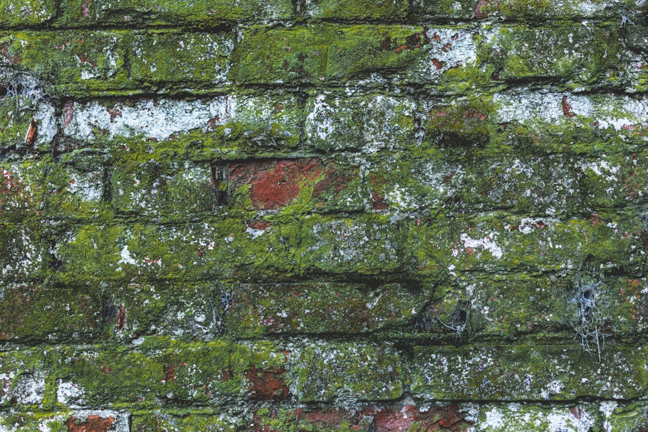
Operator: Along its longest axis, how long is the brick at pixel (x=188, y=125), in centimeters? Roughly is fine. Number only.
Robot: 22
